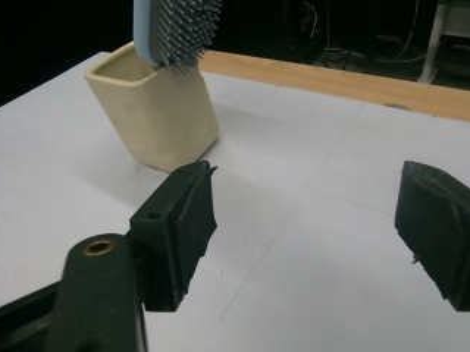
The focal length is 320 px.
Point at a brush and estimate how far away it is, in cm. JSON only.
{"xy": [174, 22], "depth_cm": 23.0}
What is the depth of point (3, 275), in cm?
27.0
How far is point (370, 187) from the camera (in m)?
0.29
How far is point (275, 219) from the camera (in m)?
0.28
